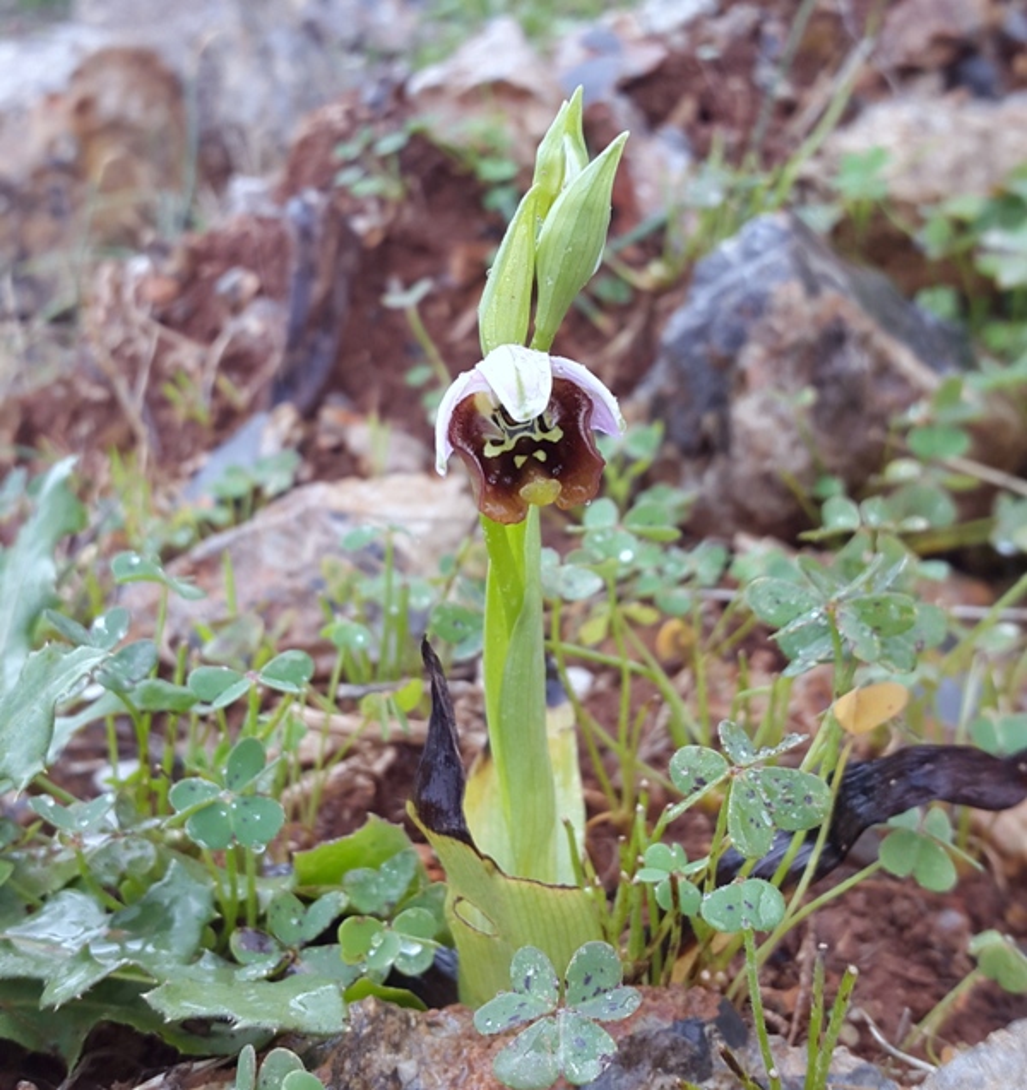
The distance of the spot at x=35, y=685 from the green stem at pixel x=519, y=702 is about 6cm.
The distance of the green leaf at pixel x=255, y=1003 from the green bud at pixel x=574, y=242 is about 10cm.
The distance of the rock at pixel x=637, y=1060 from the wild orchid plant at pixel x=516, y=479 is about 7cm.
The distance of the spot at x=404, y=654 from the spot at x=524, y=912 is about 9cm.
